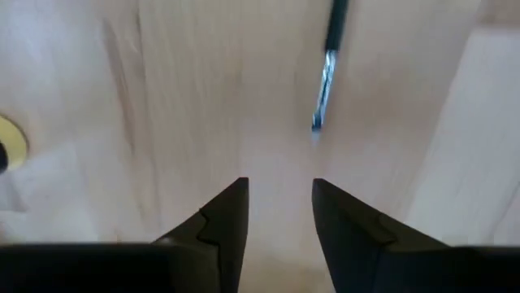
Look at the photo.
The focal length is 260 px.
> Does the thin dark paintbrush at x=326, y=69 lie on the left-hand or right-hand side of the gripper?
right
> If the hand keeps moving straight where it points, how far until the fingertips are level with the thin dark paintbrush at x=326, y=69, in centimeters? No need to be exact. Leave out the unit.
3
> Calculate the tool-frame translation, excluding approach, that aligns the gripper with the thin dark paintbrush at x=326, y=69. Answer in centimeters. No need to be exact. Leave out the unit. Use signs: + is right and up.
(2, 5)
